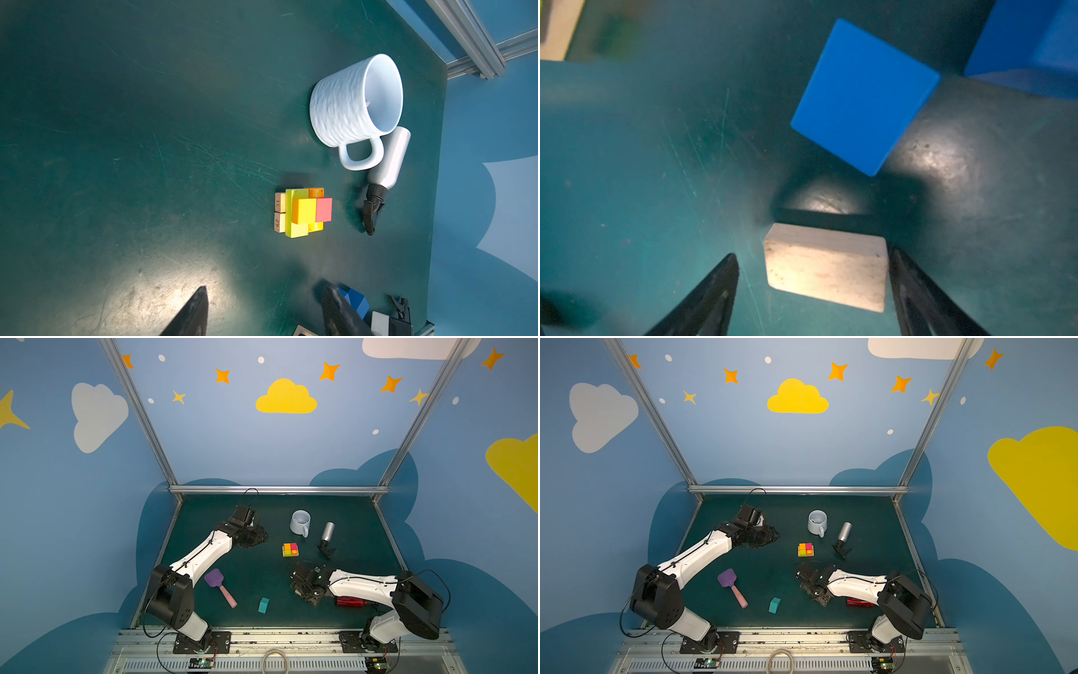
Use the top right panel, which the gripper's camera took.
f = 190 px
Straight-line distance, gripper fingertips to the blue cube at (863,95)?

79mm

